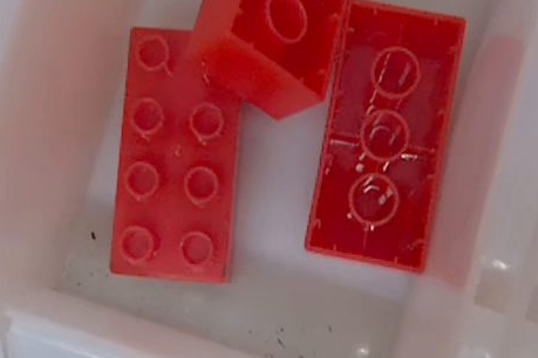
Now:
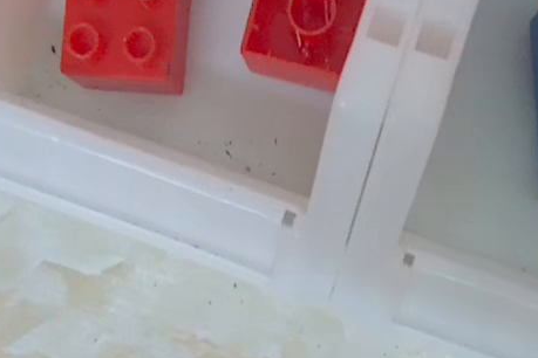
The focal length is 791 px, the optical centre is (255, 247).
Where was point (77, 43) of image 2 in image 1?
[130, 246]
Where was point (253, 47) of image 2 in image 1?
[316, 243]
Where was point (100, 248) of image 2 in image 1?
out of view
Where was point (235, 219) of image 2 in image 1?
out of view
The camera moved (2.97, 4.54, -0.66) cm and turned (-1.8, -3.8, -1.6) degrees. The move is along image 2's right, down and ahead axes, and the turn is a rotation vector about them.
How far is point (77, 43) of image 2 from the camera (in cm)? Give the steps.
Same point in image 1: (130, 246)
Lens distortion: small, but non-square pixels can throw off triangulation
Depth by eye ≈ 22.0 cm
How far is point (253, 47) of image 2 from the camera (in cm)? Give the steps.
Same point in image 1: (316, 243)
Lens distortion: small, but non-square pixels can throw off triangulation
Depth by eye ≈ 21.5 cm
